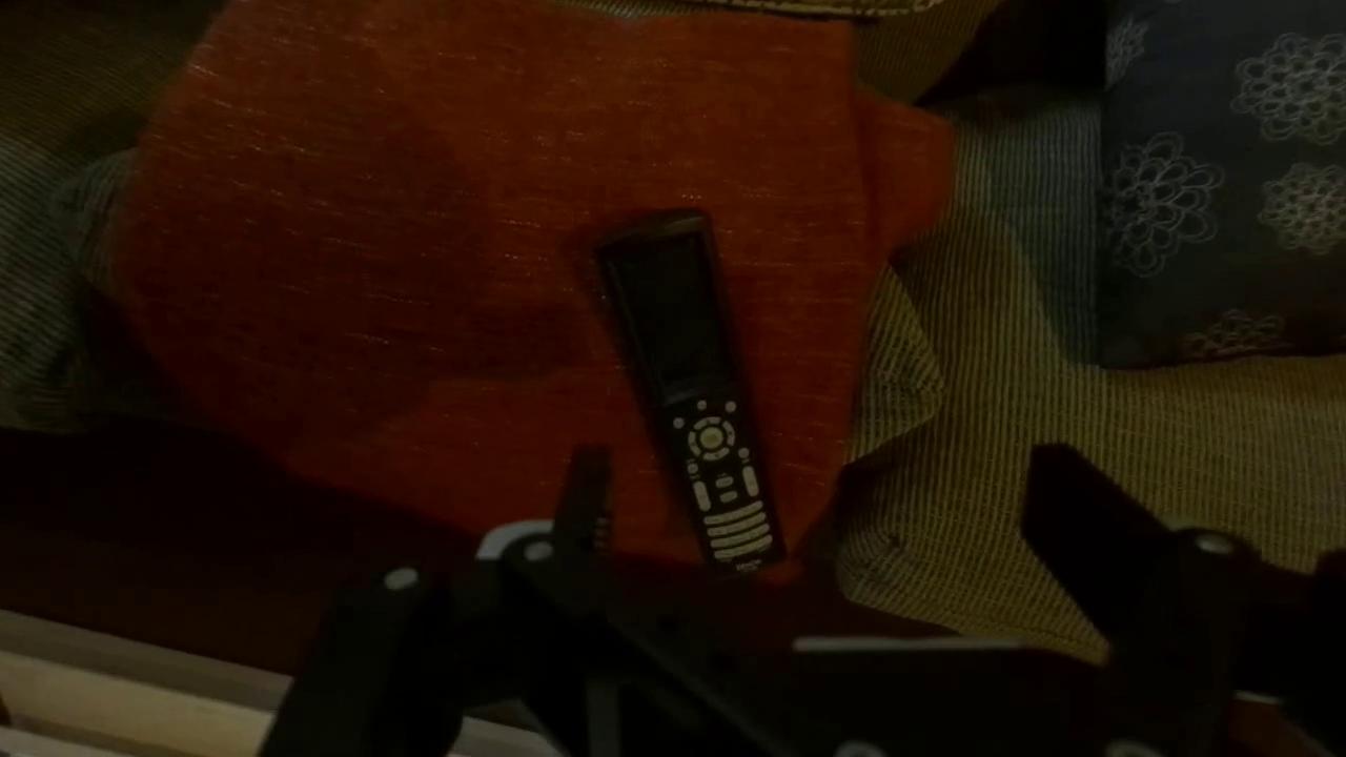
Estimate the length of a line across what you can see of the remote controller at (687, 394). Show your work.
Real size ≈ 5.3 cm
Opposite edges: (646, 405), (742, 382)
Size in pixels = √((742 − 646)² + (405 − 382)²) = 99 px
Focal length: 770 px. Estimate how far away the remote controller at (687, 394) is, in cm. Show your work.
Depth = focal length × real size / size in pixels = 770 × 5.3 / 99 = 41.2 cm
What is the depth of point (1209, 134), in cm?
48.6
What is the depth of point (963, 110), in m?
0.71
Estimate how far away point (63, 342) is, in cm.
48.0
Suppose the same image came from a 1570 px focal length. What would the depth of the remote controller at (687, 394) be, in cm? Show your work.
Depth = focal length × real size / size in pixels = 1570 × 5.3 / 99 = 84.1 cm
